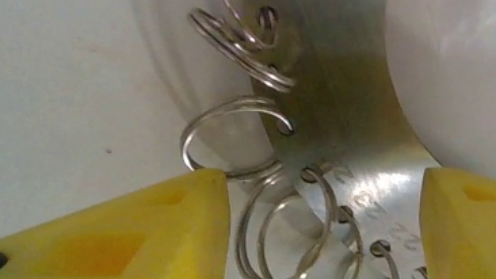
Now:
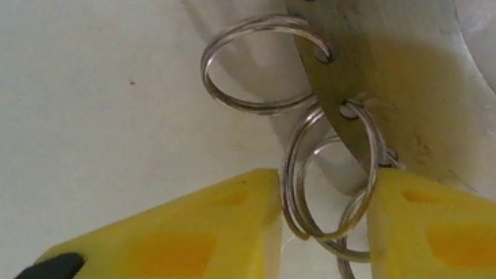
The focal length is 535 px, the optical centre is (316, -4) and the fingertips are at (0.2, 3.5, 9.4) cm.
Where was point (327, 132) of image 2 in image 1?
[285, 192]
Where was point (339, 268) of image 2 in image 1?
out of view
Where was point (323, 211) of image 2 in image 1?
[282, 262]
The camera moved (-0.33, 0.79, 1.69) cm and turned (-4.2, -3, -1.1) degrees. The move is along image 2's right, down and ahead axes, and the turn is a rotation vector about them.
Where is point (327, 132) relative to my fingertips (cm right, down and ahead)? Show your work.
In image 1: (285, 192)
Lens distortion: small
Without the rotation = (285, 192) rotated by (4.2, 3, 1.1) degrees = (310, 148)
Parallax in x = 310 - 327 = -17 px
Pixels from centre = 310 - 316 = -6 px
Depth = (focal length × move right - pixels from centre × move ahead) / parallax = (535 × (-0.33) - (-6) × 1.69) / (-17) = (-176.55 - (-10.14)) / (-17) = -166.41 / (-17) = 9.8 cm
Right of the camera = (x - centre x) × depth / focal length = (327 - 316) × 9.8 / 535 = 0.2 cm
Down from the camera = (y - centre y) × depth / focal length = (132 - (-4)) × 9.8 / 535 = 2.5 cm
From the fingertips = (right, down, depth) - fingertips = (0.2, 2.5, 9.8) - (0.2, 3.5, 9.4) = (0.0, -1.0, 0.4) cm
Between the fingers? maybe
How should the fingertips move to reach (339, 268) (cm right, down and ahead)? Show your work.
In image 1: out of view, so can't triangulate
Depth by eye ≈ 11.1 cm
Right of the camera = (x - centre x) × depth / focal length = (339 - 316) × 11.1 / 535 = 0.5 cm
Down from the camera = (y - centre y) × depth / focal length = (268 - (-4)) × 11.1 / 535 = 5.6 cm
From the fingertips = (right, down, depth) - fingertips = (0.5, 5.6, 11.1) - (0.2, 3.5, 9.4) = (0.3, 2.1, 1.7) cm
Between the fingers? no
